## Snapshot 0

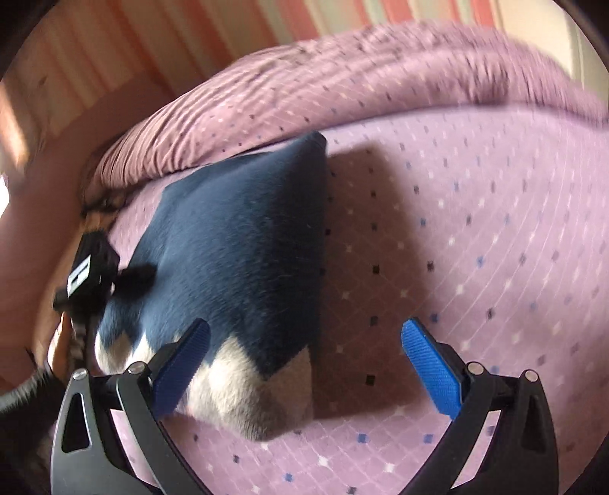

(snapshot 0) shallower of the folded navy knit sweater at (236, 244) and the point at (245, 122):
the folded navy knit sweater at (236, 244)
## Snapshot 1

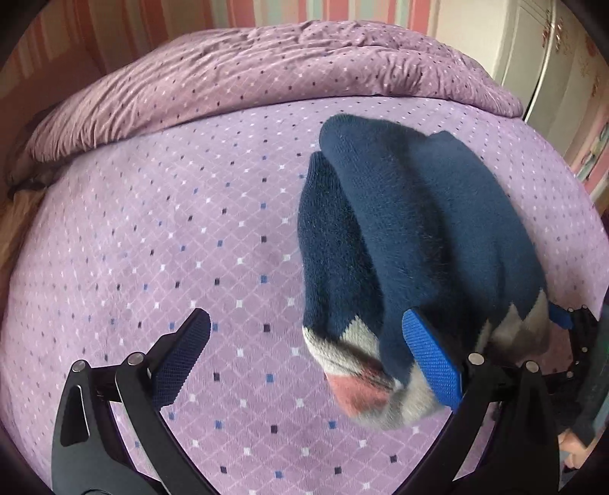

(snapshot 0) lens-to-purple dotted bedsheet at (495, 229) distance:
7.2 in
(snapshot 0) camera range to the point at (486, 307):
5.9 in
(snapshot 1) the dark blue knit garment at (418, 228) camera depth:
5.6 in
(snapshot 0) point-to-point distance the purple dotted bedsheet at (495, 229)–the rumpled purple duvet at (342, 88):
13.5 in
